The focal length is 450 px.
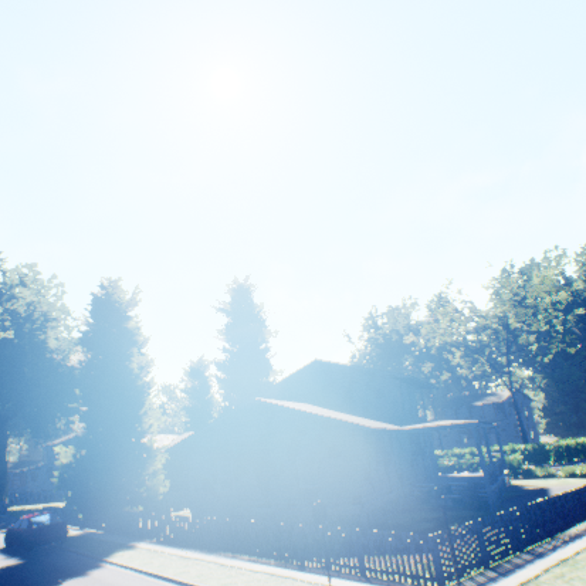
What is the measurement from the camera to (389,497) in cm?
2557

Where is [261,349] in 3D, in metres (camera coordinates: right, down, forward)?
(-4.03, 7.26, 53.98)

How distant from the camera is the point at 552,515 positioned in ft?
57.6

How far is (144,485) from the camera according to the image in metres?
27.1

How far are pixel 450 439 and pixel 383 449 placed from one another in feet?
202

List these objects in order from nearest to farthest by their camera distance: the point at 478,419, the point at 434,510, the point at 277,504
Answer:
the point at 277,504, the point at 434,510, the point at 478,419

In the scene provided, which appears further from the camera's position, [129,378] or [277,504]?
[129,378]

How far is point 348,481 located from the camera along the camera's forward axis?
22000 millimetres

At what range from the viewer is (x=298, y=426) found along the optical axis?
2378cm

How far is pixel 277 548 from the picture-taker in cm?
1592

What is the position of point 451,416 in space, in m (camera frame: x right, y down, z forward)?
(27.03, 22.25, 82.20)

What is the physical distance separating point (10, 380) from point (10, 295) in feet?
37.0

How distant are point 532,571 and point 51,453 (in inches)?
2953

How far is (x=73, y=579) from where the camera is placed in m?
15.0

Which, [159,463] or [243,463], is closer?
[243,463]

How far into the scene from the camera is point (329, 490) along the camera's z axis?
2226 centimetres

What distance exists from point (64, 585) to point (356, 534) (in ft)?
32.9

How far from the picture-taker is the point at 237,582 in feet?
43.2

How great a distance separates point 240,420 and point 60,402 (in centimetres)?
4078

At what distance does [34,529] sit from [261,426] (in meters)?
12.6

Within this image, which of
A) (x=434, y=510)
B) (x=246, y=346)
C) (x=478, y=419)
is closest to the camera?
(x=434, y=510)

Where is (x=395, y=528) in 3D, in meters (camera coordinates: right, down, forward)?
(4.49, 10.85, 20.91)

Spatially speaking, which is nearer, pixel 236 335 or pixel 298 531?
pixel 298 531
